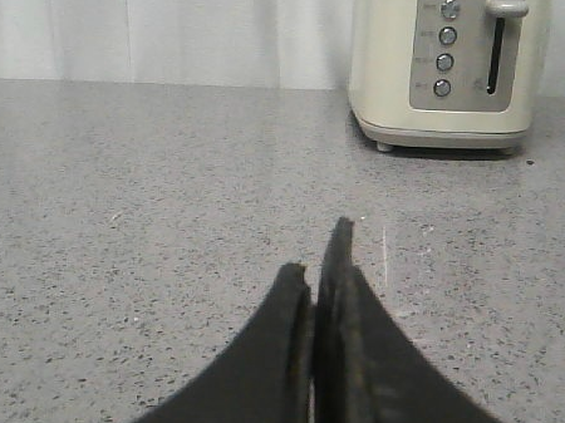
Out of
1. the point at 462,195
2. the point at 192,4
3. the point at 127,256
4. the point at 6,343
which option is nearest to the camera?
the point at 6,343

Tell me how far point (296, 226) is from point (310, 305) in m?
0.27

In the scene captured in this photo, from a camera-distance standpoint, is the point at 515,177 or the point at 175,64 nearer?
the point at 515,177

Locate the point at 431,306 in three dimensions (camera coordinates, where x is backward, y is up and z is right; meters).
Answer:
(-0.305, -0.047, 0.074)

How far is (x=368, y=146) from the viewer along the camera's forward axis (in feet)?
1.80

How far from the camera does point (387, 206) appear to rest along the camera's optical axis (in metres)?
0.42

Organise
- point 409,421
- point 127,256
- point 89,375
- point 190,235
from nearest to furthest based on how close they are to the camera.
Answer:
point 409,421 → point 89,375 → point 127,256 → point 190,235

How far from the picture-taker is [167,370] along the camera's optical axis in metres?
0.26

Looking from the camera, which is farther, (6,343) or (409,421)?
(6,343)

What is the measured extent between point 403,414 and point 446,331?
226 millimetres

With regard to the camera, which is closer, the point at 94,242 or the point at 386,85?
the point at 94,242

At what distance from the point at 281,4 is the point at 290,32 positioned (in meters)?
0.03

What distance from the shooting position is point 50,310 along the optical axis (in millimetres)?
305

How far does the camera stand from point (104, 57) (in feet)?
2.45

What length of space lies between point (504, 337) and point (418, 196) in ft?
0.55

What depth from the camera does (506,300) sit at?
311mm

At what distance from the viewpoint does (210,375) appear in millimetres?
81

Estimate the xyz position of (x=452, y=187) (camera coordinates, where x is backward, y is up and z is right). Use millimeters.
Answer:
(-454, 18, 128)

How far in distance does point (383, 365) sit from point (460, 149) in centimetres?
48.4

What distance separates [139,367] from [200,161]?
0.859ft

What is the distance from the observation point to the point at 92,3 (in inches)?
28.40

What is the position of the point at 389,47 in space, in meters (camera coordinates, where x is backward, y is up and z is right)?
(-0.480, 0.131, 0.086)

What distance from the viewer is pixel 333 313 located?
10.6 centimetres
